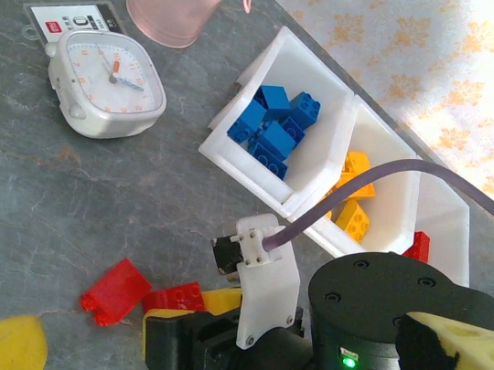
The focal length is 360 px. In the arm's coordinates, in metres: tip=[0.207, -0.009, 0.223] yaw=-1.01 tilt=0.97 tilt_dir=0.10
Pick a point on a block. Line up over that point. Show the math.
Block: at (353, 221)
Where the gripper would land: (63, 340)
Error right in the picture ≈ 0.301 m
Error up in the picture ≈ 0.132 m
Picture right, in the arm's axes = (cos(yaw), sin(yaw)) = (cos(-1.01), sin(-1.01)) = (0.532, -0.847)
Picture up, in the arm's axes = (-sin(yaw), cos(yaw)) = (0.847, 0.532)
Move = error right · picture right + error up · picture up = 0.301 · (0.532, -0.847) + 0.132 · (0.847, 0.532) = (0.272, -0.185) m
Goal = tip + move = (0.207, -0.009) + (0.272, -0.185) = (0.479, -0.194) m
Length of the move = √(0.272² + (-0.185)²) = 0.329 m
Lined up before moving (within 0.02 m)? 0.329 ≥ 0.02, so no
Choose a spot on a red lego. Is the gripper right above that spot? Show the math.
Red lego: at (120, 290)
Where the gripper would land: (63, 340)
Error right in the picture ≈ 0.030 m
Error up in the picture ≈ 0.034 m
Picture right, in the arm's axes = (cos(yaw), sin(yaw)) = (cos(-1.01), sin(-1.01)) = (0.532, -0.847)
Picture up, in the arm's axes = (-sin(yaw), cos(yaw)) = (0.847, 0.532)
Move = error right · picture right + error up · picture up = 0.030 · (0.532, -0.847) + 0.034 · (0.847, 0.532) = (0.045, -0.007) m
Goal = tip + move = (0.207, -0.009) + (0.045, -0.007) = (0.252, -0.016) m
Length of the move = √(0.045² + (-0.007)²) = 0.046 m
Lined up (within 0.02 m)? 0.046 ≥ 0.02, so no
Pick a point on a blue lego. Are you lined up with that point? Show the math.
Blue lego: at (305, 107)
Where the gripper would land: (63, 340)
Error right in the picture ≈ 0.233 m
Error up in the picture ≈ 0.265 m
Picture right, in the arm's axes = (cos(yaw), sin(yaw)) = (cos(-1.01), sin(-1.01)) = (0.532, -0.847)
Picture up, in the arm's axes = (-sin(yaw), cos(yaw)) = (0.847, 0.532)
Move = error right · picture right + error up · picture up = 0.233 · (0.532, -0.847) + 0.265 · (0.847, 0.532) = (0.348, -0.056) m
Goal = tip + move = (0.207, -0.009) + (0.348, -0.056) = (0.555, -0.065) m
Length of the move = √(0.348² + (-0.056)²) = 0.352 m
Lined up (within 0.02 m)? 0.352 ≥ 0.02, so no
